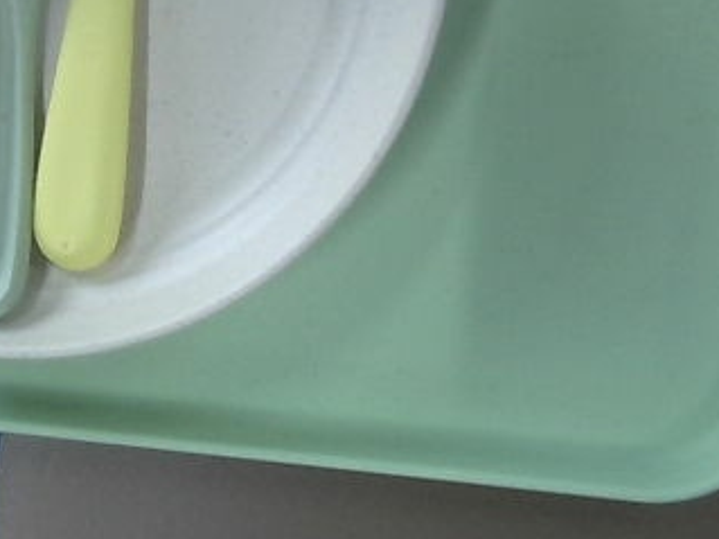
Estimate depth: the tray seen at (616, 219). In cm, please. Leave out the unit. 24.7
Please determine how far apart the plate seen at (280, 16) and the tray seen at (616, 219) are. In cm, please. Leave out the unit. 9.1
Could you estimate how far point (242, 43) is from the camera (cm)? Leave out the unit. 24.3
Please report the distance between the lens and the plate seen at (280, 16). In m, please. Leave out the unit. 0.243
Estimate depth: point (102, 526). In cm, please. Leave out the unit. 25.9
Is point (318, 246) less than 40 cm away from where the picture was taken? yes
